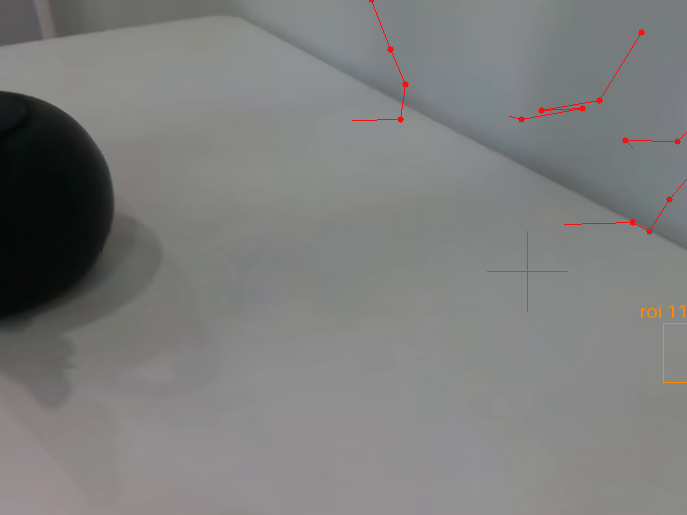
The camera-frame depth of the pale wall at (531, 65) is 0.443 m.
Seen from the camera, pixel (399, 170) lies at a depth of 0.469 m.
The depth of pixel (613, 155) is 0.416 m.
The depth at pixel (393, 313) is 0.345 m.
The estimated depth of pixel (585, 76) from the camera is 0.414 m.
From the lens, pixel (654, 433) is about 0.281 m away.
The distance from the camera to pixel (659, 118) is 0.384 m.
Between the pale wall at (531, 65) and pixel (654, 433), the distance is 0.243 m.
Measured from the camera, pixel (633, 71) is 0.387 m away.
